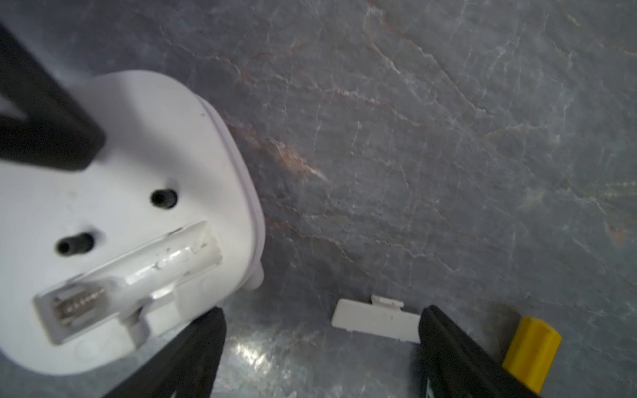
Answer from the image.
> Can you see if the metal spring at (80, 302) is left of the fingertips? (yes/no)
yes
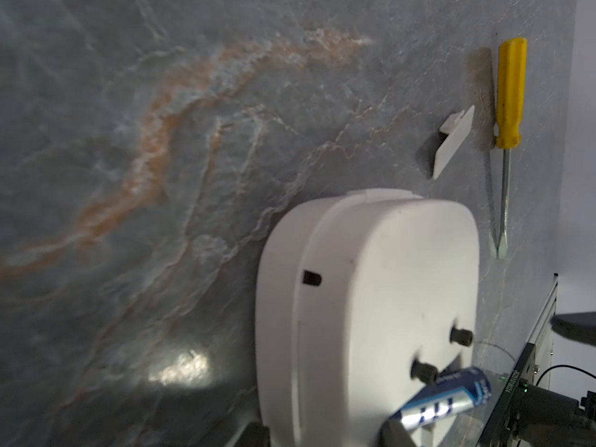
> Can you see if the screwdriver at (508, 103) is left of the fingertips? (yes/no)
no
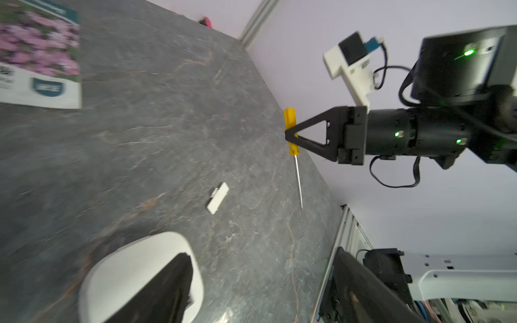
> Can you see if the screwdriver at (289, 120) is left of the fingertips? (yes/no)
no
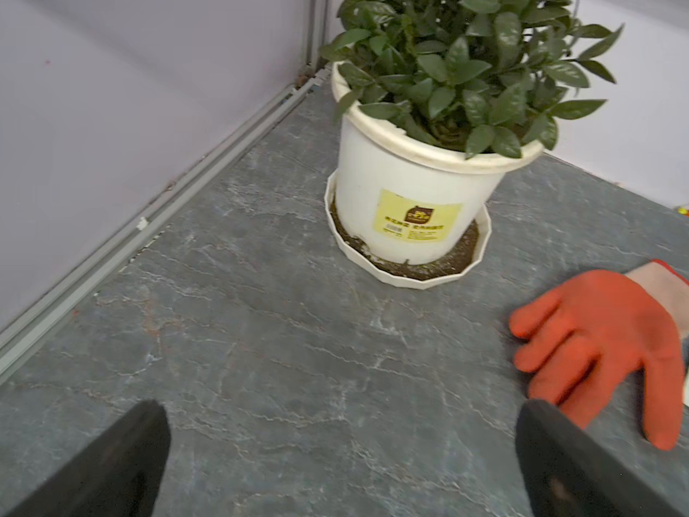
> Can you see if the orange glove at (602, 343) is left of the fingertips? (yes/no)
no
